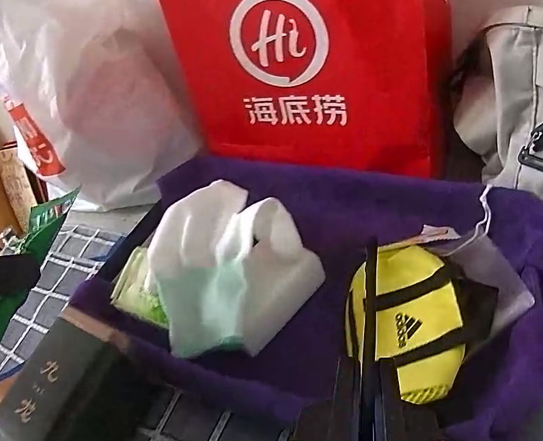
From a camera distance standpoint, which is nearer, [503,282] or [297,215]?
[503,282]

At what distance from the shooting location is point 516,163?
28.0cm

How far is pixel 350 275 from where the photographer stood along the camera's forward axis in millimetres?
307

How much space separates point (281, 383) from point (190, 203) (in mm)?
145

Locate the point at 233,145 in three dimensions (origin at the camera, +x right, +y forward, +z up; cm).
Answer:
(-3.9, 41.5, 7.5)

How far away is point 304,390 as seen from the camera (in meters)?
0.25

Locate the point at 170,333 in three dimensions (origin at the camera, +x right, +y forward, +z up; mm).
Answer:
(-74, 284, -77)

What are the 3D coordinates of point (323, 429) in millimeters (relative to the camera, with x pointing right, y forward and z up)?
(10, 84, -46)

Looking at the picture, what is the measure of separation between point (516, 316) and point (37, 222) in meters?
0.29

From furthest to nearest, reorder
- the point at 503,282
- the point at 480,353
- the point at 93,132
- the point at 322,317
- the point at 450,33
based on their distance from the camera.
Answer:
the point at 93,132, the point at 450,33, the point at 322,317, the point at 503,282, the point at 480,353

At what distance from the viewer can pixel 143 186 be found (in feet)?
1.43

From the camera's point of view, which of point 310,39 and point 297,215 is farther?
point 297,215

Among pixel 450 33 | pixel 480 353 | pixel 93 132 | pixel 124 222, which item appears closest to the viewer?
pixel 480 353

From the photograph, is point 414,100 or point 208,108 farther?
point 208,108

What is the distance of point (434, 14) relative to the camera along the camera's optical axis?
0.899ft

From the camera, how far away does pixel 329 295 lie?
0.979ft

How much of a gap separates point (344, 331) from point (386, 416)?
190 millimetres

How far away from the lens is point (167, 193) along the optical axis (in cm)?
40.8

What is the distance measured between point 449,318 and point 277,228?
12.4 cm

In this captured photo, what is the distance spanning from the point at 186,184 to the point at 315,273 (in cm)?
18.9

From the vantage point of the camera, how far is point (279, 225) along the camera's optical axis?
0.918ft

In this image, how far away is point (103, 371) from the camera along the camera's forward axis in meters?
0.24

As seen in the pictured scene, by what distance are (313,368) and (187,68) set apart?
286 millimetres
